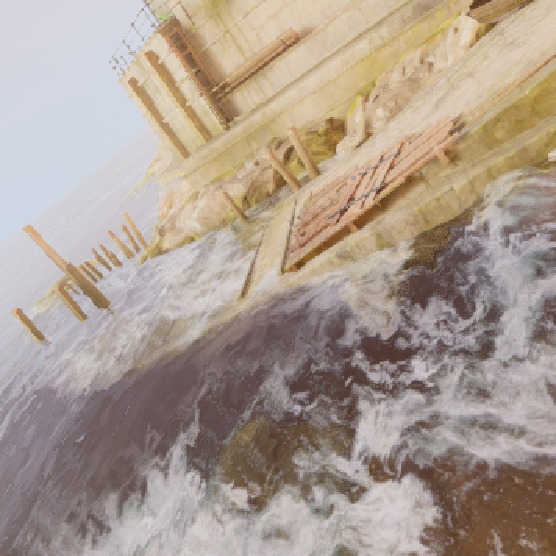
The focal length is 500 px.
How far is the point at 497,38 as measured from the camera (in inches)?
586

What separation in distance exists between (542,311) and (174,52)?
805 inches

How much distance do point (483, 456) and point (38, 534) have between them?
12074mm

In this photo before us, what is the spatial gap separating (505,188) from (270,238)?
26.2 ft

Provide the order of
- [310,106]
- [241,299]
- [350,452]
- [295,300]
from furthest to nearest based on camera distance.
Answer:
[310,106] > [241,299] > [295,300] > [350,452]

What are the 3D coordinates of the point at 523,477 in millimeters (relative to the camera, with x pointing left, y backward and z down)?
(-2970, -5927, 2437)

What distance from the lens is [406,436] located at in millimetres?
7654

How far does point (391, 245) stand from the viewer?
40.3 feet

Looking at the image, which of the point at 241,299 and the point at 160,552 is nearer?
the point at 160,552

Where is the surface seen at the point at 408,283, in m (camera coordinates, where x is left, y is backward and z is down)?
(-2.99, -11.76, 0.20)

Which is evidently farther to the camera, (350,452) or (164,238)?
(164,238)

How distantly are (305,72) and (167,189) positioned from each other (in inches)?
441

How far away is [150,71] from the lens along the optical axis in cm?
2609

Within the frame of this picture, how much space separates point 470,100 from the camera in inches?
518

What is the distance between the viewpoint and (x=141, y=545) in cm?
935

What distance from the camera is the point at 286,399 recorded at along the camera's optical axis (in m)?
10.9

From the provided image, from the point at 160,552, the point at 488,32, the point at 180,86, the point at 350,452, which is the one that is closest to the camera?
the point at 350,452

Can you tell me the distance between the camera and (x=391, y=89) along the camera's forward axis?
19.4m

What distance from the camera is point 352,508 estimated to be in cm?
705

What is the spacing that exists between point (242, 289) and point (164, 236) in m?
11.9

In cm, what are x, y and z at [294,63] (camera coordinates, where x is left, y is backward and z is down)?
(-64, -2285, -910)

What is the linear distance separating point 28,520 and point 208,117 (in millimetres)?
19231

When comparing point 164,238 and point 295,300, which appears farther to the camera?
point 164,238
